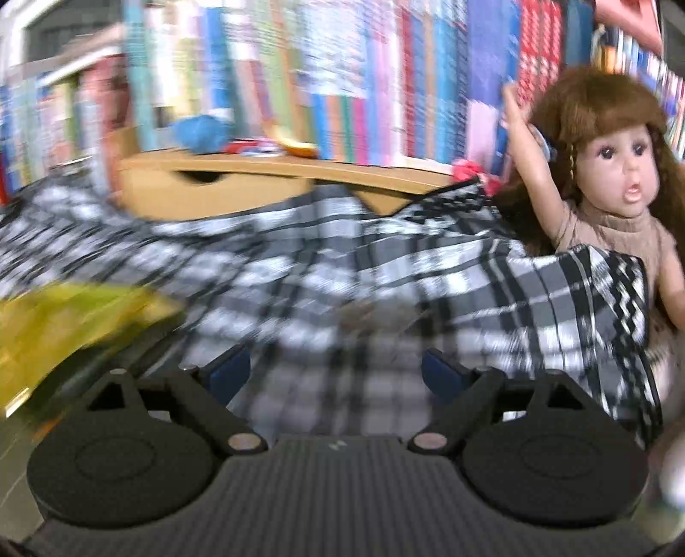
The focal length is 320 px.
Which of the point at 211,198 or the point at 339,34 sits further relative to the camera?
the point at 211,198

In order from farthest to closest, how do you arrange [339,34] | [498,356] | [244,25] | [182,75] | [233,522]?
[182,75], [244,25], [339,34], [498,356], [233,522]

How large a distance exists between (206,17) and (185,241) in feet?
0.894

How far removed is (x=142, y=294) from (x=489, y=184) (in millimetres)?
283

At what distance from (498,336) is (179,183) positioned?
0.337 metres

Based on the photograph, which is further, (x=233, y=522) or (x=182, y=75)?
(x=182, y=75)

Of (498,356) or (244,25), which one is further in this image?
(244,25)

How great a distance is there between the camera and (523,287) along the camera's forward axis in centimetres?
19.9

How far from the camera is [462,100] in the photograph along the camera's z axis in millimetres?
262

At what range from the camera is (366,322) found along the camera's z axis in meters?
0.229

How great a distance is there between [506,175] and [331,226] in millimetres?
170

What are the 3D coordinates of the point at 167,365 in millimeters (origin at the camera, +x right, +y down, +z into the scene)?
(-110, 59, 177)

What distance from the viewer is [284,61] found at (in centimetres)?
28.9

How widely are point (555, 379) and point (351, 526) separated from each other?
0.242ft

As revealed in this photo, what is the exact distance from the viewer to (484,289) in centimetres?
22.4

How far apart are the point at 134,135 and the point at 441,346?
1.363ft

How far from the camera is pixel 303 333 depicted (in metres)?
0.217

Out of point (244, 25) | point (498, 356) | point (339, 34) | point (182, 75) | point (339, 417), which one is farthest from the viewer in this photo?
point (182, 75)

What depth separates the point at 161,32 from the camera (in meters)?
0.269

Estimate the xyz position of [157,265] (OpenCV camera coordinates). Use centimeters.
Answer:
(-17.5, -0.7, 27.3)

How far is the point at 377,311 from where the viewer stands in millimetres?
241

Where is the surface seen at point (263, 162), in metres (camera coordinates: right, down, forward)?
(-0.072, -0.106, 0.288)

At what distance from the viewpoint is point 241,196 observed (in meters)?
0.303
